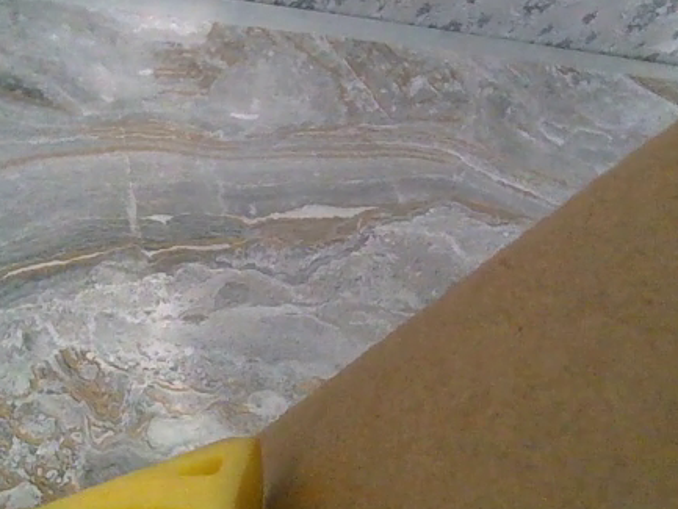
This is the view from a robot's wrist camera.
Depth reading at the surface at column 432, row 75? Report lengths in cm. Roughly is fine. Digits only. Answer: 37
closest to cam between the surface at column 580, row 33 and the cardboard panel seen at column 561, row 395? Answer: cardboard panel seen at column 561, row 395
